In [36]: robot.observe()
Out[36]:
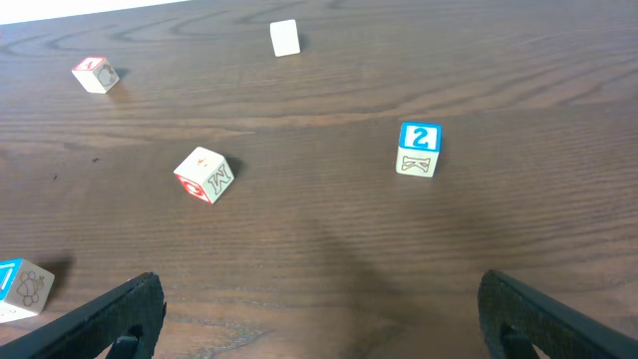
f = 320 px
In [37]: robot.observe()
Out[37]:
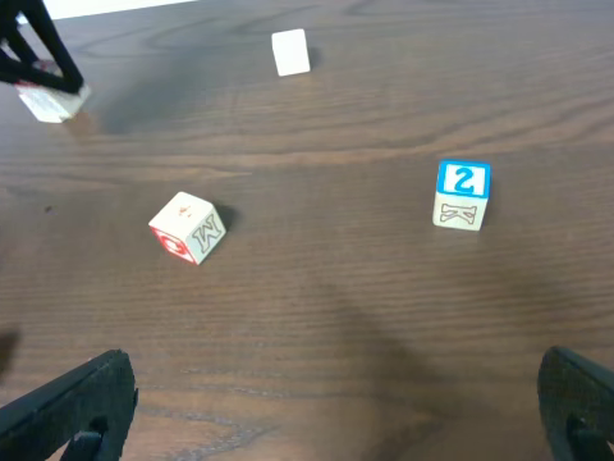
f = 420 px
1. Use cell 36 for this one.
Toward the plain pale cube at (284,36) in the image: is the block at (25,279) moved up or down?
Up.
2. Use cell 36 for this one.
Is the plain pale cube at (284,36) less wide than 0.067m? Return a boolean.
True
